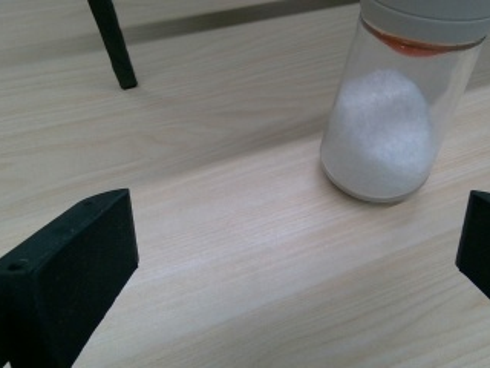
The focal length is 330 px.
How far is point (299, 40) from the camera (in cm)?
35.5
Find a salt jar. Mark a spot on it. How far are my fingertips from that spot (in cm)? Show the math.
Where the fingertips would meet: at (294, 206), depth ≈ 11.4 cm
Salt jar: at (418, 37), depth ≈ 15.4 cm
Ahead = object depth - fingertip depth = 15.4 - 11.4 = 4.0 cm
Right of the fingertips ≈ 6.2 cm
Down from the fingertips ≈ -7.6 cm
Total distance = √(ahead² + right² + down²) = √(4.0² + 6.2² + (-7.6)²) = 10.6 cm
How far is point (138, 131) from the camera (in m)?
0.27
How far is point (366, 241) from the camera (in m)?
0.21
